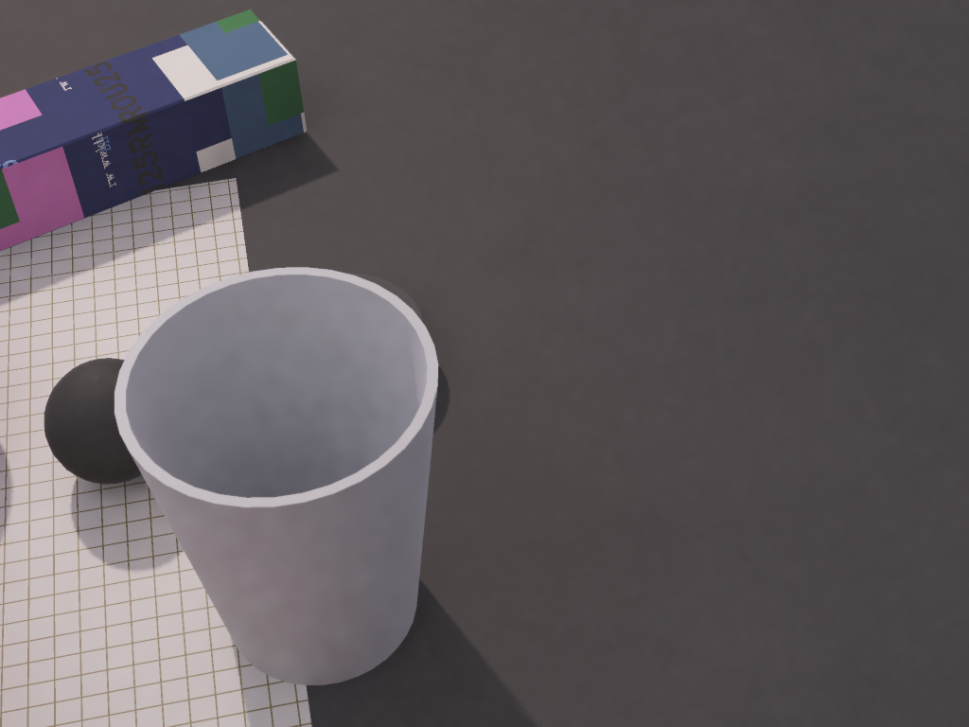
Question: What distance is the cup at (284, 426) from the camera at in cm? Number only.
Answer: 46.9

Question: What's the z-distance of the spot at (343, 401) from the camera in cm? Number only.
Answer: 46.1

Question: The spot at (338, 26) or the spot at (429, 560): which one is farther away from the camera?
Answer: spot at (338, 26)

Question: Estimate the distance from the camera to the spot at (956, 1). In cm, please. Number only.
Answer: 69.8

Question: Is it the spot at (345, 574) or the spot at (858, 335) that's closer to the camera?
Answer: spot at (345, 574)

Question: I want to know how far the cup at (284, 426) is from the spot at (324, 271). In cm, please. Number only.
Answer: 6.1

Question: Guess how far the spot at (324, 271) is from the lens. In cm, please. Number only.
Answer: 43.3

